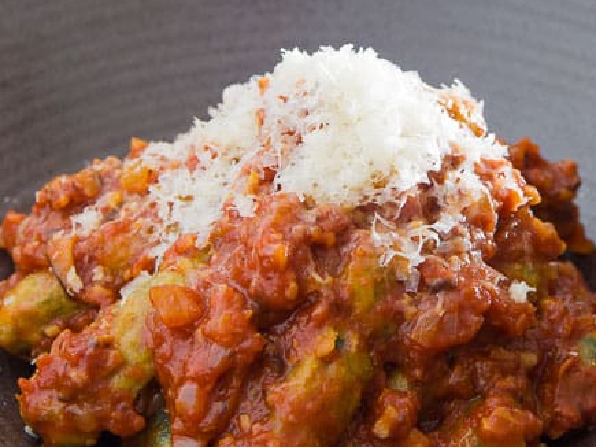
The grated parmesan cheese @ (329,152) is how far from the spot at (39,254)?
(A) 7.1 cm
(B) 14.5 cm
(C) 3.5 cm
A

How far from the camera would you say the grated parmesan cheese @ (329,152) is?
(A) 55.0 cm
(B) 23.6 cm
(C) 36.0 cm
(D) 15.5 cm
A

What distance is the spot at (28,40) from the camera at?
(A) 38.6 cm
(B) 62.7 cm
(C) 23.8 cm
B

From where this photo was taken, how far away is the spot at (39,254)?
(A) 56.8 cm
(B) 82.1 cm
A

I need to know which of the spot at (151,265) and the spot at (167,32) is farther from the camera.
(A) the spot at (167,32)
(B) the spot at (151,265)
A

